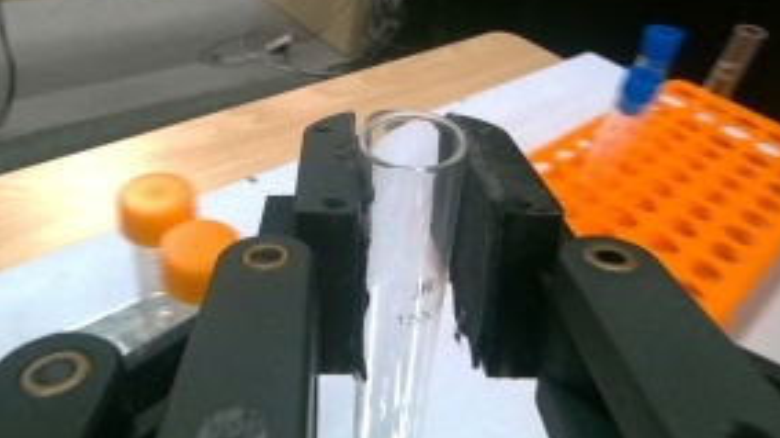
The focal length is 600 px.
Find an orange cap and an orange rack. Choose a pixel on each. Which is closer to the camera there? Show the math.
Orange cap: pixel (194, 243), depth ~ 14.9 cm
Orange rack: pixel (709, 191), depth ~ 34.0 cm
Comparison: 14.9 < 34.0
Closer: orange cap
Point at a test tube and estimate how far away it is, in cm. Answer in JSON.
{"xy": [401, 249], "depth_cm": 9.1}
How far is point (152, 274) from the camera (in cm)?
16.4
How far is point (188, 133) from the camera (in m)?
0.437
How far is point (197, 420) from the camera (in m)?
0.050
